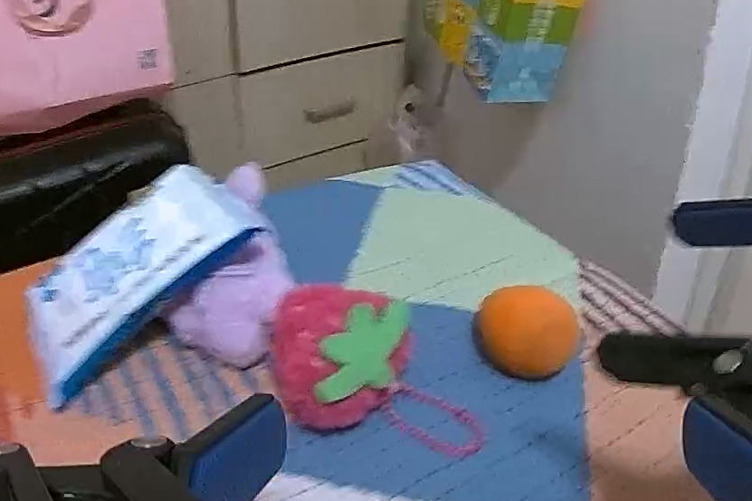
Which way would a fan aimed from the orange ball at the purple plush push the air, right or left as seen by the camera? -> Left.
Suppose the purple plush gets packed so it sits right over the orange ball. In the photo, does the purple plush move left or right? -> Right.
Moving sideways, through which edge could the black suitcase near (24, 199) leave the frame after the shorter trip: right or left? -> Left.
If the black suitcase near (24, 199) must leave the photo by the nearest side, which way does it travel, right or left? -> Left.
